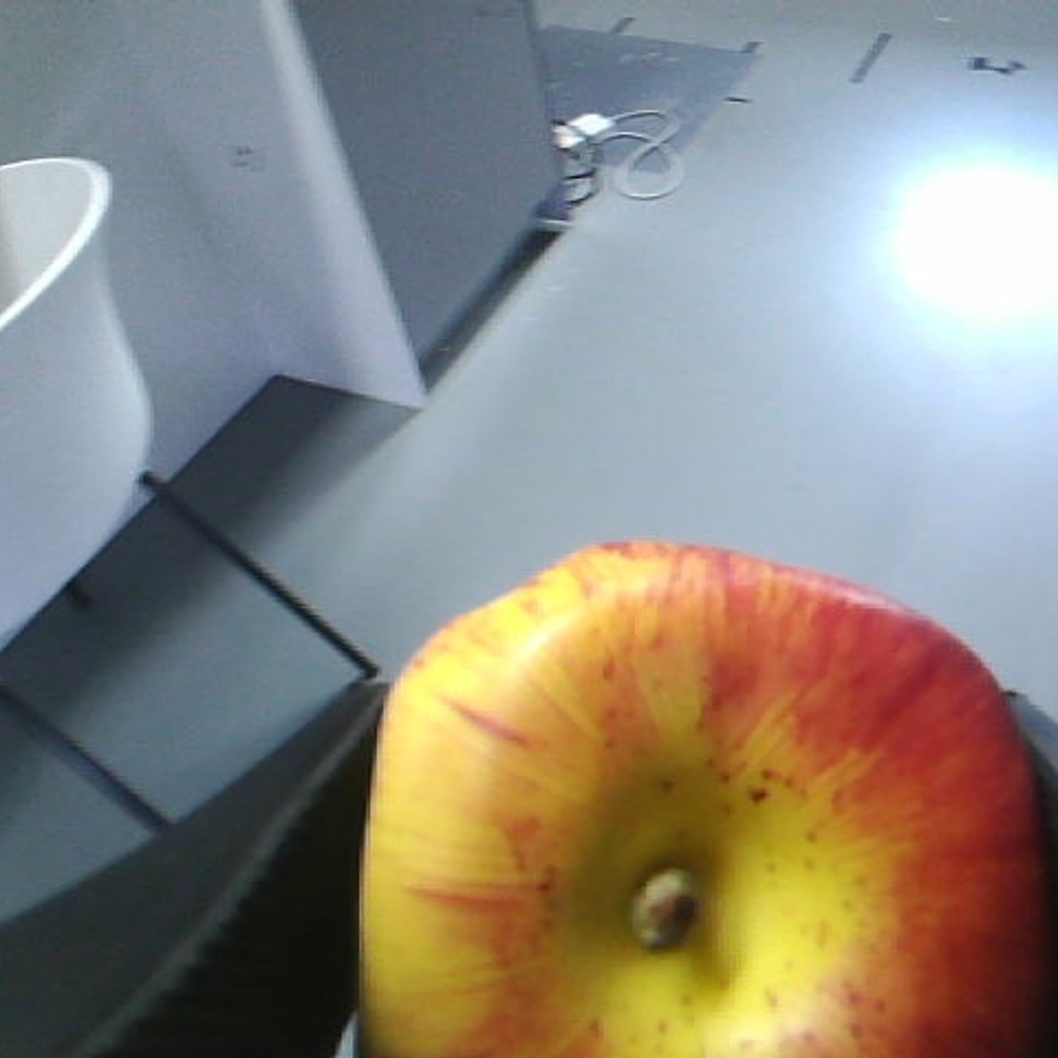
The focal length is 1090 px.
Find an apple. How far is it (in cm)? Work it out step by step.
Pixel: (706, 799)
Endpoints: (373, 800), (1034, 800)
Apparent span = 1034 - 373 = 661 px
Actual span: about 6.1 cm
Distance from the camera = focal length * actual span / apparent span = 1090 * 6.1 / 661 = 10.1 cm
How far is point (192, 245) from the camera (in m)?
1.709
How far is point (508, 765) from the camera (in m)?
0.096
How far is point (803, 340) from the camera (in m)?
1.937
